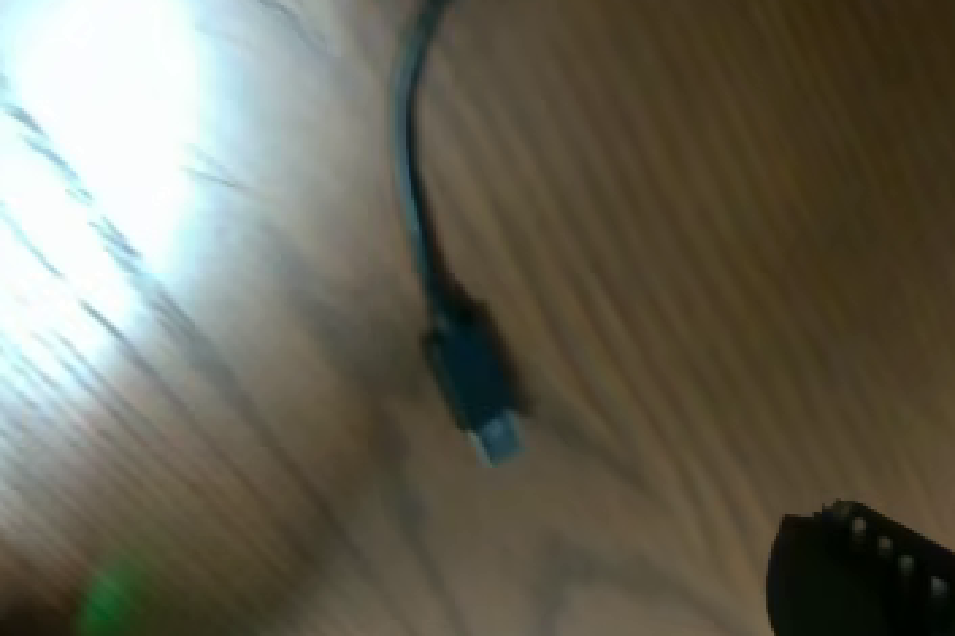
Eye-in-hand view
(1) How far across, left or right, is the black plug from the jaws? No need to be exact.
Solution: 2 centimeters right
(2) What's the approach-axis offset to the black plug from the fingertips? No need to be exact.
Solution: 11 centimeters
